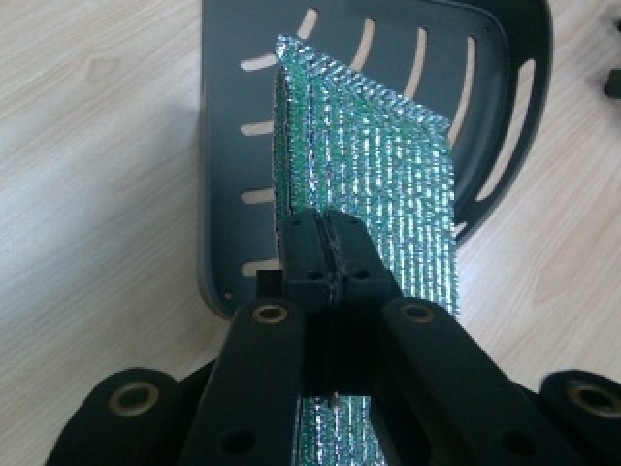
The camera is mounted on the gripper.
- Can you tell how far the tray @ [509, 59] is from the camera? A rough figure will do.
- 32 cm
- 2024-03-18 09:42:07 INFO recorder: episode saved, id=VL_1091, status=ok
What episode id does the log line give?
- VL_1091
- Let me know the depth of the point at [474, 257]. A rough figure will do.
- 28 cm
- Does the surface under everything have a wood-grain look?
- Yes, the surface has a light wood-grain look.
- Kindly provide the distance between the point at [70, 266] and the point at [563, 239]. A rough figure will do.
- 32 cm
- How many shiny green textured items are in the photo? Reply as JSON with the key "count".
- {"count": 1}
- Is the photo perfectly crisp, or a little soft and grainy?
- A little soft and grainy
